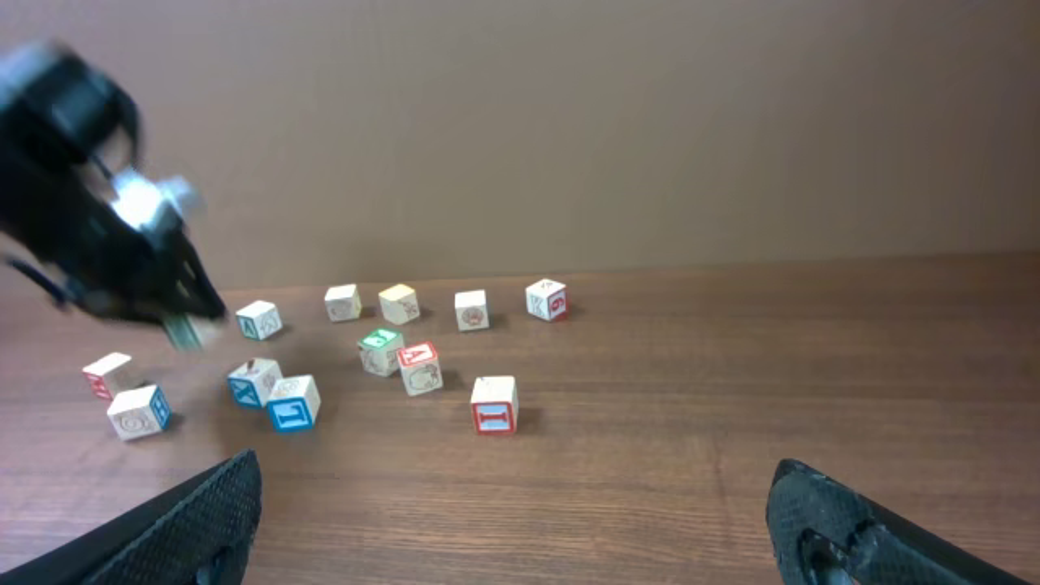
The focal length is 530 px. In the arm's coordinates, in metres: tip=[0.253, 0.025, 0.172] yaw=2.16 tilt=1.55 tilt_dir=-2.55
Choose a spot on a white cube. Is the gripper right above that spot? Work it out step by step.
White cube: at (138, 411)
Going straight down, the gripper lands: below the picture
Gap right in the picture ≈ -0.319 m
Gap up in the picture ≈ 0.259 m
Picture right, in the arm's axes = (cos(yaw), sin(yaw)) = (cos(2.16), sin(2.16)) = (-0.556, 0.831)
Picture up, in the arm's axes = (-sin(yaw), cos(yaw)) = (-0.831, -0.556)
Move = gap right × picture right + gap up × picture up = -0.319 × (-0.556, 0.831) + 0.259 × (-0.831, -0.556) = (-0.038, -0.409) m
Goal = tip + move = (0.253, 0.025) + (-0.038, -0.409) = (0.215, -0.384) m
Length of the move = √((-0.038)² + (-0.409)²) = 0.411 m
Lined up (within 0.02 m)? 0.411 ≥ 0.02, so no
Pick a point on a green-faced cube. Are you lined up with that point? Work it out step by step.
Green-faced cube: at (381, 343)
Going straight down, the gripper lands: below the picture
Gap right in the picture ≈ -0.137 m
Gap up in the picture ≈ 0.325 m
Picture right, in the arm's axes = (cos(yaw), sin(yaw)) = (cos(2.16), sin(2.16)) = (-0.556, 0.831)
Picture up, in the arm's axes = (-sin(yaw), cos(yaw)) = (-0.831, -0.556)
Move = gap right × picture right + gap up × picture up = -0.137 × (-0.556, 0.831) + 0.325 × (-0.831, -0.556) = (-0.194, -0.295) m
Goal = tip + move = (0.253, 0.025) + (-0.194, -0.295) = (0.059, -0.270) m
Length of the move = √((-0.194)² + (-0.295)²) = 0.353 m
Lined up (within 0.02 m)? 0.353 ≥ 0.02, so no
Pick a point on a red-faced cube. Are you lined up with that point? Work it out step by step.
Red-faced cube: at (546, 293)
Going straight down, the gripper lands: below the picture
Gap right in the picture ≈ 0.012 m
Gap up in the picture ≈ 0.397 m
Picture right, in the arm's axes = (cos(yaw), sin(yaw)) = (cos(2.16), sin(2.16)) = (-0.556, 0.831)
Picture up, in the arm's axes = (-sin(yaw), cos(yaw)) = (-0.831, -0.556)
Move = gap right × picture right + gap up × picture up = 0.012 × (-0.556, 0.831) + 0.397 × (-0.831, -0.556) = (-0.337, -0.211) m
Goal = tip + move = (0.253, 0.025) + (-0.337, -0.211) = (-0.084, -0.186) m
Length of the move = √((-0.337)² + (-0.211)²) = 0.398 m
Lined up (within 0.02 m)? 0.398 ≥ 0.02, so no
